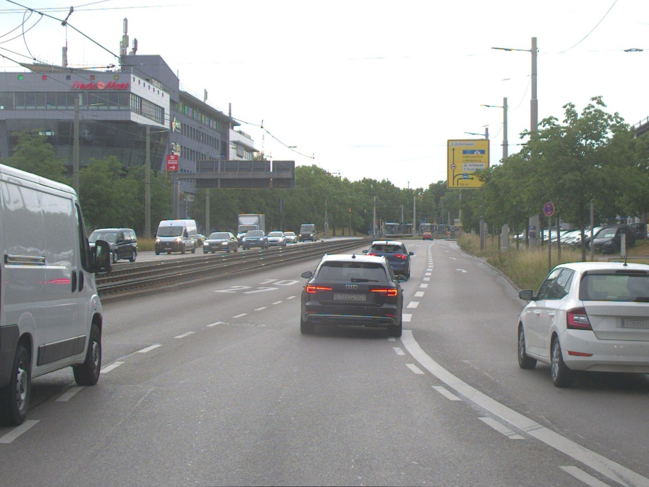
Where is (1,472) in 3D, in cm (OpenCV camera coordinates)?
(-226, 159, 970)

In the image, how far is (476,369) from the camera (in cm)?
1933

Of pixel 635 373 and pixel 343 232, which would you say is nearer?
pixel 635 373

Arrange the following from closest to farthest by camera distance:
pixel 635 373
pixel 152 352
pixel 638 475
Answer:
pixel 638 475
pixel 635 373
pixel 152 352

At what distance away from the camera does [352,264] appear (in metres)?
23.2

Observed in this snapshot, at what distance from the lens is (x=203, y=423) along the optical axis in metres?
12.9

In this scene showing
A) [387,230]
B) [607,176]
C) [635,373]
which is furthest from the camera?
[607,176]

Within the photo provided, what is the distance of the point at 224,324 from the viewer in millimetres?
28119

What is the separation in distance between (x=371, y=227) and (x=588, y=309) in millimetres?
7923

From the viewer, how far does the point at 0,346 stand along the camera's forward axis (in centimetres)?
1027

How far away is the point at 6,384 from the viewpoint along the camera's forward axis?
10695mm

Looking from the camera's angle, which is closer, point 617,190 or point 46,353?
point 46,353

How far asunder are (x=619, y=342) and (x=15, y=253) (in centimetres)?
697

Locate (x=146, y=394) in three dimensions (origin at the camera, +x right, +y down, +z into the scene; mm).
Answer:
(-1937, 1634, 15115)

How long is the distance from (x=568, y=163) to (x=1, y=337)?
33802 millimetres

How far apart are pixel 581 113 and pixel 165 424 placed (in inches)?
1267

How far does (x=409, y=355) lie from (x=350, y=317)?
5.76ft

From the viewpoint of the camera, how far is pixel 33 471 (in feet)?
32.5

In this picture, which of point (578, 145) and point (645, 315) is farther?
point (578, 145)

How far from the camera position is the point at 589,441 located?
12.0 m

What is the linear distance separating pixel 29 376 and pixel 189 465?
191cm

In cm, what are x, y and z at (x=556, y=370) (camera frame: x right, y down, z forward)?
(284, 155, 1708)

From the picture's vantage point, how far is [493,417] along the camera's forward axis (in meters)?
13.5
